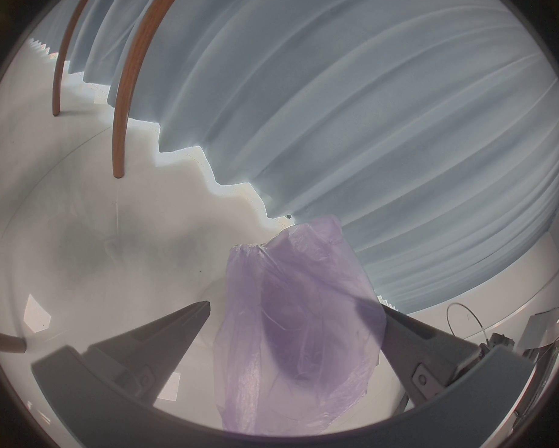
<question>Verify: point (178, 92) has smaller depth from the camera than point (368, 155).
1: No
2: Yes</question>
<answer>2</answer>
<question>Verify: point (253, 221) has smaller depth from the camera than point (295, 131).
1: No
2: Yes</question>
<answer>1</answer>
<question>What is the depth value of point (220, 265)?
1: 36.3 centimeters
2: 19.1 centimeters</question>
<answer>1</answer>
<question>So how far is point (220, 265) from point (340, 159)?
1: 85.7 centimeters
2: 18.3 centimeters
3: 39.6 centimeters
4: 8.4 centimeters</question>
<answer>3</answer>
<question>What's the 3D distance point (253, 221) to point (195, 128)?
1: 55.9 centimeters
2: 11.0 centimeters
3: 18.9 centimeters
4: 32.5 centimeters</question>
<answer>4</answer>
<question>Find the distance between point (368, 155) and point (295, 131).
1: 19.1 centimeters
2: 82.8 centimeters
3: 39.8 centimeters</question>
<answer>1</answer>
